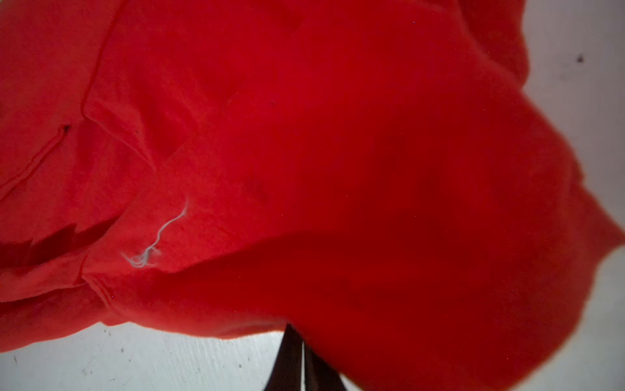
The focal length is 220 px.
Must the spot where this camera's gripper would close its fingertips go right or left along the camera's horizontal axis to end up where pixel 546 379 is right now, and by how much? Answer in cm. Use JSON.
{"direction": "right", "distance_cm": 11.3}

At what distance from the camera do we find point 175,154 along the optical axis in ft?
0.323

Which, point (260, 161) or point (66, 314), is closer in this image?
point (260, 161)

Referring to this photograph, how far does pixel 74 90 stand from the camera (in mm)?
117

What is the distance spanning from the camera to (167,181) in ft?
0.333

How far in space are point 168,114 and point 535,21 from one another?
165mm

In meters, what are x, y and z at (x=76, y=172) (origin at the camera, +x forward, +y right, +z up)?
(0.138, -0.143, 0.013)

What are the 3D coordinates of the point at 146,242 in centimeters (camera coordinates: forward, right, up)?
(11.1, -7.9, -2.3)

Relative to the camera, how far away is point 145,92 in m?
0.111

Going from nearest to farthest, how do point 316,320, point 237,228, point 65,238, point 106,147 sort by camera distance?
point 316,320 < point 237,228 < point 106,147 < point 65,238

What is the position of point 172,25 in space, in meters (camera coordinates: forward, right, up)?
(0.103, -0.061, 0.074)

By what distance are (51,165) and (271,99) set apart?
155 mm

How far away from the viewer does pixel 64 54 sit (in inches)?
4.42

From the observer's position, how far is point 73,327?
0.451ft

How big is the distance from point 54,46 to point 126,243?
10.0 centimetres

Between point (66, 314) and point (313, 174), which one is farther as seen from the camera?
point (66, 314)

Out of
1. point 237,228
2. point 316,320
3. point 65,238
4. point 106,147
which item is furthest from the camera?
point 65,238

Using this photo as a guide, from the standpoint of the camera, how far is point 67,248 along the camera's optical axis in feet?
0.499

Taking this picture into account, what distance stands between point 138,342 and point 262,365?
10.2cm

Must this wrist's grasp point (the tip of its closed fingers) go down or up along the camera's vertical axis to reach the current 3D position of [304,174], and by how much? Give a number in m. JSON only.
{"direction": "up", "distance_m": 0.059}

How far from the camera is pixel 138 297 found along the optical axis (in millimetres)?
116

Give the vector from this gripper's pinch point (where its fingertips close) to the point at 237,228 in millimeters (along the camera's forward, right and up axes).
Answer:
(9, -29, 35)

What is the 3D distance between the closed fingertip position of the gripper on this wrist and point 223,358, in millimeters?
90

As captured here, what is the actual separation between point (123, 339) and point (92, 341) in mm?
36

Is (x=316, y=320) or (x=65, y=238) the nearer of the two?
(x=316, y=320)

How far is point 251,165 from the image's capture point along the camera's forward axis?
9.6 cm

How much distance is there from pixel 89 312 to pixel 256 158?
0.141 m
